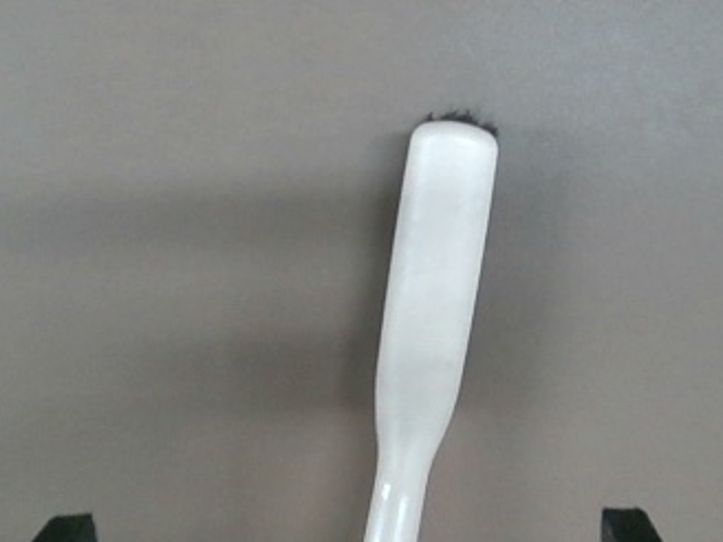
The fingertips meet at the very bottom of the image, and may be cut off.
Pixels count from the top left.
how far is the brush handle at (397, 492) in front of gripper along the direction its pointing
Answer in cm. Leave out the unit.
20.0

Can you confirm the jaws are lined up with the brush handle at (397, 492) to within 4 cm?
Nope.

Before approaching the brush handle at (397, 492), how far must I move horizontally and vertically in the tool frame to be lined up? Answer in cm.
right 0.9, down 8.5

